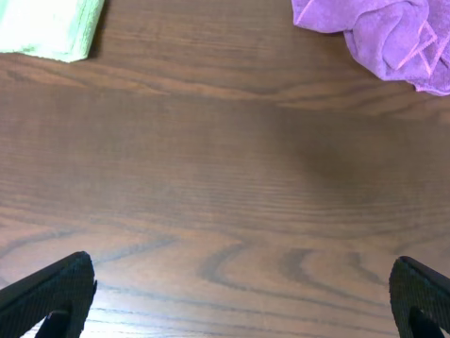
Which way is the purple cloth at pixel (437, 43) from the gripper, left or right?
right

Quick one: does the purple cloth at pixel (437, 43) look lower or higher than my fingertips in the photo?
higher

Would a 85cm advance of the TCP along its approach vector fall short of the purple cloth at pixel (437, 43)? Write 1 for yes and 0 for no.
0

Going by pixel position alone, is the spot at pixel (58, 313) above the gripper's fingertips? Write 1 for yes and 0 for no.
0

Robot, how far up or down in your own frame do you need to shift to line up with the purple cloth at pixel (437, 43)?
up: 5.3cm

